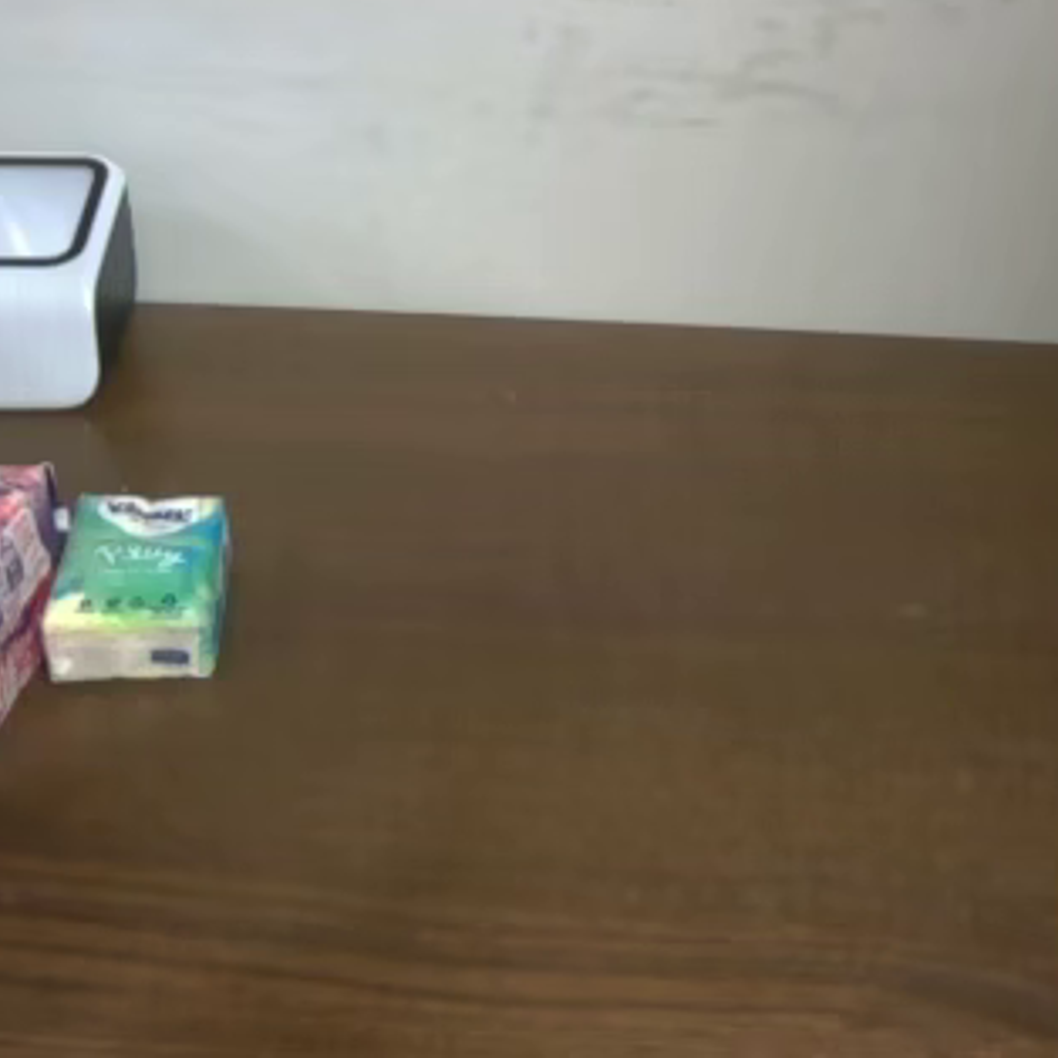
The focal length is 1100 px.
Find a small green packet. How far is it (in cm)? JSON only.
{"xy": [136, 591], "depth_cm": 35.2}
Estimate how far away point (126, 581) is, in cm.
35.4
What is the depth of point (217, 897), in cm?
28.8
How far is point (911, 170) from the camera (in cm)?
59.5
